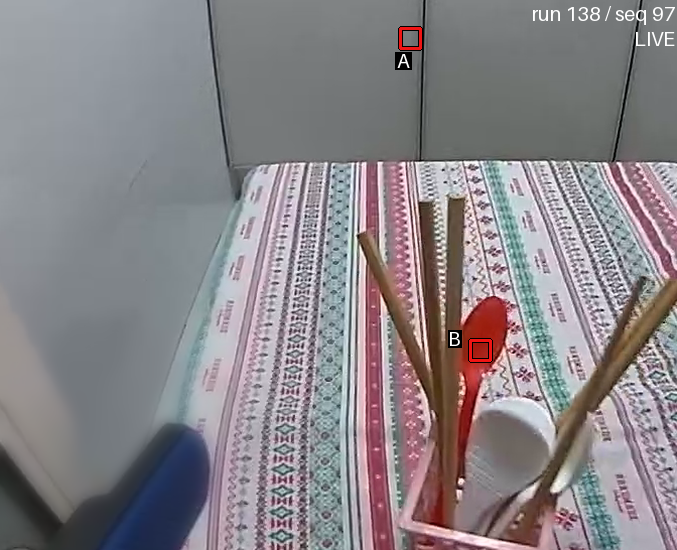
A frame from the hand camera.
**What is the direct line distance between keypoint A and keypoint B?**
81 centimeters.

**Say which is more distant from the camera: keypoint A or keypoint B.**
Keypoint A.

